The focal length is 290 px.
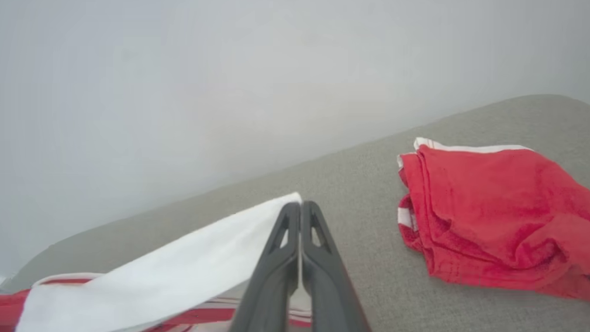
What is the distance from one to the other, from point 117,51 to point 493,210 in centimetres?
63.0

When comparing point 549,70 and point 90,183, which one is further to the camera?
point 90,183

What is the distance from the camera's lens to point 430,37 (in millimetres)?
509

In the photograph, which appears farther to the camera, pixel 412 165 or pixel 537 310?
pixel 412 165

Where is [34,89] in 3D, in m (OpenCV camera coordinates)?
(-0.518, -0.153, 0.585)

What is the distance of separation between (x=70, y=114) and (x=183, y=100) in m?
0.25

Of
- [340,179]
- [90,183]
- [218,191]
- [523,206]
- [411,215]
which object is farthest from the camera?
[90,183]

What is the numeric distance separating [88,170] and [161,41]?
1.236 ft

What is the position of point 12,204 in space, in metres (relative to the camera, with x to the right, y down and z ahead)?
(-0.739, 0.100, 0.753)

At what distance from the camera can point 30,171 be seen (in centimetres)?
69.6

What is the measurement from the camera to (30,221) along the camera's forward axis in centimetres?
78.9

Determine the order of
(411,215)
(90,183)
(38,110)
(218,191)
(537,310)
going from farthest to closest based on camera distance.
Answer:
(90,183), (38,110), (218,191), (411,215), (537,310)

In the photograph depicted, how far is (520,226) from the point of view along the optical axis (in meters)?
0.21

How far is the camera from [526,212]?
0.23 metres

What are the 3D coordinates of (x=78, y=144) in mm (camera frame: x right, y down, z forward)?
(-478, -47, 651)

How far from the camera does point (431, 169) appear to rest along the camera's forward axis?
0.846 feet

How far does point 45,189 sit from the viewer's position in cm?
72.5

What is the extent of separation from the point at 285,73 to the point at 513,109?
1.250 ft

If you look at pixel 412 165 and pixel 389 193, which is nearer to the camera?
pixel 412 165

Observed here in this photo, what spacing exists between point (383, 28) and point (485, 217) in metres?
0.40

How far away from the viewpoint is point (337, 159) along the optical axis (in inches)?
17.67

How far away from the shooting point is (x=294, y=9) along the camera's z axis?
496 millimetres

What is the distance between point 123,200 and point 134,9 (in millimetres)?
452
